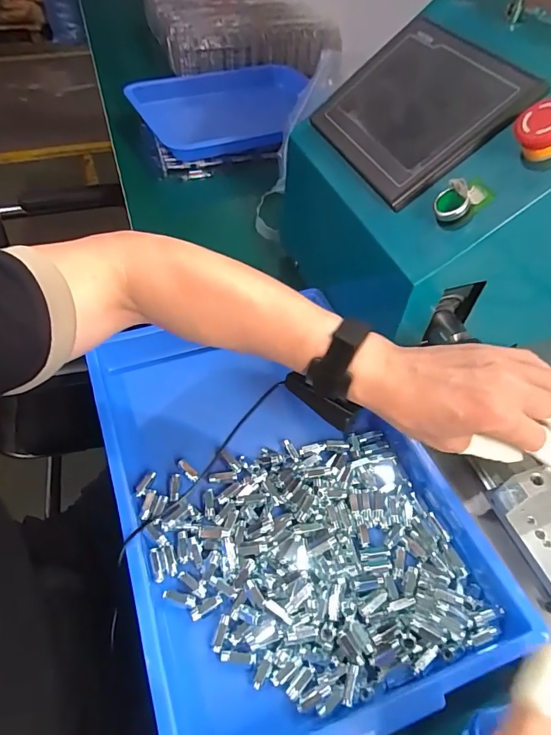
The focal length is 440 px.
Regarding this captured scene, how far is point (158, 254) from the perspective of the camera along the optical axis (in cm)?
35.3

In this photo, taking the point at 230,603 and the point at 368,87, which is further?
the point at 368,87

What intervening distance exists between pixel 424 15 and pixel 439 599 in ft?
1.926

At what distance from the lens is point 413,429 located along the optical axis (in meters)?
0.329

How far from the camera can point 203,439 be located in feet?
1.486

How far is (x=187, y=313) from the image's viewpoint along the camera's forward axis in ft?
1.155

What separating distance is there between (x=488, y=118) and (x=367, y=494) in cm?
35.0

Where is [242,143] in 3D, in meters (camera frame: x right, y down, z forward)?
(-0.061, -0.391, 0.809)

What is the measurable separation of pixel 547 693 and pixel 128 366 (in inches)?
18.45

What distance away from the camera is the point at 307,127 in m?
0.546

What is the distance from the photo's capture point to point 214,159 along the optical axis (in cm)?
82.4

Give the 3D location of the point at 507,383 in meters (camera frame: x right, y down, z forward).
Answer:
(0.162, 0.013, 0.311)

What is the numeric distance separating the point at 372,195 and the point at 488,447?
0.266 metres

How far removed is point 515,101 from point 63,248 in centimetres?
39.4

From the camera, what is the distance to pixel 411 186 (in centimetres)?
42.3

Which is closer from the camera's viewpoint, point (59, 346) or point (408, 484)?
point (59, 346)

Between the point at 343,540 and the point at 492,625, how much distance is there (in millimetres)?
132

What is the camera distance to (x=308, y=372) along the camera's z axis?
351 millimetres

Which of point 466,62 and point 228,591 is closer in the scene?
point 228,591

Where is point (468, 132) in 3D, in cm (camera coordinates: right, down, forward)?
(16.9, -20.4, 41.2)

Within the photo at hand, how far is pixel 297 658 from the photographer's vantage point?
12.75 inches

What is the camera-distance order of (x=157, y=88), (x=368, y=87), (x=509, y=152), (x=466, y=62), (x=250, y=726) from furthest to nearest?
(x=157, y=88), (x=368, y=87), (x=466, y=62), (x=509, y=152), (x=250, y=726)

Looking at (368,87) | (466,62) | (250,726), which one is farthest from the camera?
(368,87)
